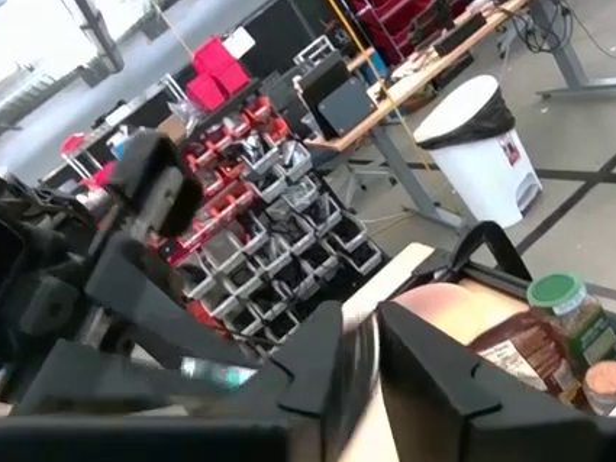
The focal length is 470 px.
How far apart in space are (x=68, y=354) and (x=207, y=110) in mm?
2097

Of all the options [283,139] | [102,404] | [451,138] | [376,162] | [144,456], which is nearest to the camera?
[144,456]

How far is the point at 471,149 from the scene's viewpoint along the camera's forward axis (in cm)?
207.2

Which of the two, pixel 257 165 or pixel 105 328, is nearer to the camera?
pixel 105 328

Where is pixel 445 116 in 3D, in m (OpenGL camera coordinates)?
(0.623, 0.517, -2.123)

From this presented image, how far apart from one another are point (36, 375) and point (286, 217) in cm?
217.0

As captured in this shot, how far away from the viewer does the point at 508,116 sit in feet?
6.856

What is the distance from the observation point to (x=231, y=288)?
2.264 m

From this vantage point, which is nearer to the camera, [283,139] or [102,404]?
[102,404]

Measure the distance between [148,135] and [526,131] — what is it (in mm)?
3083

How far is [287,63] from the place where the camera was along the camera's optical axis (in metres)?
4.812

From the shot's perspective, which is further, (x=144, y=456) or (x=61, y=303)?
(x=61, y=303)

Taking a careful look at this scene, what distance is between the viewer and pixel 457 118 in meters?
2.045

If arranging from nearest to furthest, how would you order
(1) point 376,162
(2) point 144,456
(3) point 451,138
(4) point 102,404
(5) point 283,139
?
(2) point 144,456
(4) point 102,404
(3) point 451,138
(5) point 283,139
(1) point 376,162

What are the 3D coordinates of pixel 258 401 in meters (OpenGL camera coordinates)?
(-0.006, -0.022, -0.061)

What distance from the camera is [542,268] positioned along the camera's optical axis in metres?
1.871

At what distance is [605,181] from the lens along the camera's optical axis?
6.746 ft

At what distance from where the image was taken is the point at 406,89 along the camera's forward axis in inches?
88.30

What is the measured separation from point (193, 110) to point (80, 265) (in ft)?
6.896

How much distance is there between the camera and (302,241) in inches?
90.77

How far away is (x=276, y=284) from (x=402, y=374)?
2.234 metres

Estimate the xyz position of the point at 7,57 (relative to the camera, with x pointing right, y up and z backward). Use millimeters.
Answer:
(-2428, 1407, -3803)

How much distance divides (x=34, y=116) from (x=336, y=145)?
3473 millimetres
